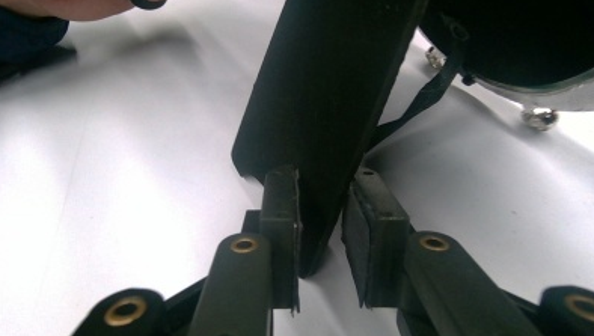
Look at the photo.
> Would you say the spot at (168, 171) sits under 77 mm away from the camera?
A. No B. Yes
A.
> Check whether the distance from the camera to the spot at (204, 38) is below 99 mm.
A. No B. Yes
A.
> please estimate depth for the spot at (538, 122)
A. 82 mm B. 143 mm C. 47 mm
B.
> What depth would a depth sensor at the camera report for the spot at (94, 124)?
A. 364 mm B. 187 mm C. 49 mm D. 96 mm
B.
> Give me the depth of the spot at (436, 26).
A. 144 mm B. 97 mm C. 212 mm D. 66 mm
A.
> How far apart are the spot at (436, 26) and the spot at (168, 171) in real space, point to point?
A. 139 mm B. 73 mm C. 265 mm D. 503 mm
A.
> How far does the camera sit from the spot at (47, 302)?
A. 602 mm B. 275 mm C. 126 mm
C.
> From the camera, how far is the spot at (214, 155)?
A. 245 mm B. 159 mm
B.
